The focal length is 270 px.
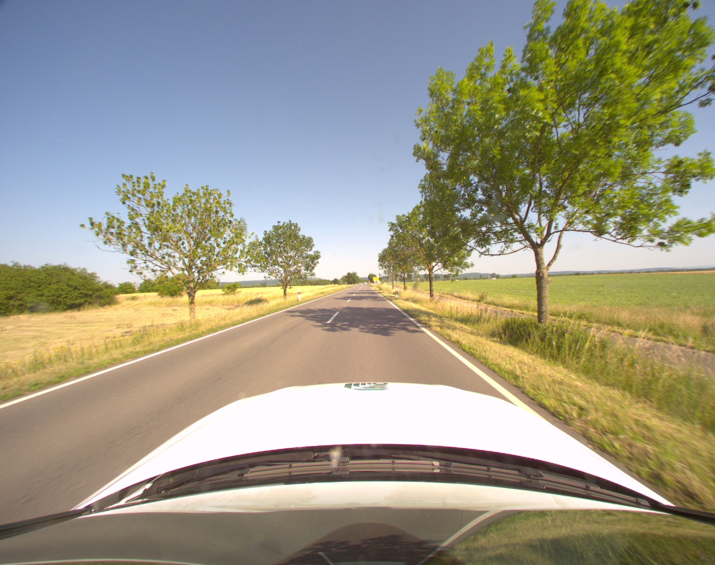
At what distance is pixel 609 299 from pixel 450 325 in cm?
2186

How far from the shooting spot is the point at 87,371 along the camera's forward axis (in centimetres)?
485

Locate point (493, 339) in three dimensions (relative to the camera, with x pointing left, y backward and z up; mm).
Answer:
(-3920, -7996, -1731)

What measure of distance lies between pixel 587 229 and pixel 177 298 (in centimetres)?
5315

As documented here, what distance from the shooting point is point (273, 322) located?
35.7 ft

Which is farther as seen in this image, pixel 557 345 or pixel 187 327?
pixel 187 327

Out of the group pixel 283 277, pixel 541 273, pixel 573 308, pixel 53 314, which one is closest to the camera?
pixel 541 273

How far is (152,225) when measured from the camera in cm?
1058

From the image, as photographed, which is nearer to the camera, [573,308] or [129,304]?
[573,308]

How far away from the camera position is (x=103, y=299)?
133 ft

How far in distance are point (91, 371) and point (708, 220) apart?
1159cm

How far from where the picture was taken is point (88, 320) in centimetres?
2627

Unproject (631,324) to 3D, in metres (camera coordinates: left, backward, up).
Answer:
(-11.30, -11.23, -1.80)

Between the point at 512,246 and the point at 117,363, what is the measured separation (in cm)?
1020

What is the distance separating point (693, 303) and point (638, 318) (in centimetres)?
1084

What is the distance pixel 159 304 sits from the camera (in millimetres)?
41397

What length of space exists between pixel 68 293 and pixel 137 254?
3819 centimetres

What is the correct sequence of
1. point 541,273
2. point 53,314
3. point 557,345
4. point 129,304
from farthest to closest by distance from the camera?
point 129,304
point 53,314
point 541,273
point 557,345

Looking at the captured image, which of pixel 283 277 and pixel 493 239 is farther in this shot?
pixel 283 277

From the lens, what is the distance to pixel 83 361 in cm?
568

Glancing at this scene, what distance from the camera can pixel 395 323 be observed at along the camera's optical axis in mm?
9824

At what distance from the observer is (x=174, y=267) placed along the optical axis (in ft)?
38.1

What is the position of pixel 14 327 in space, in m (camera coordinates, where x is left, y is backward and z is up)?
(31.10, -23.93, -4.09)
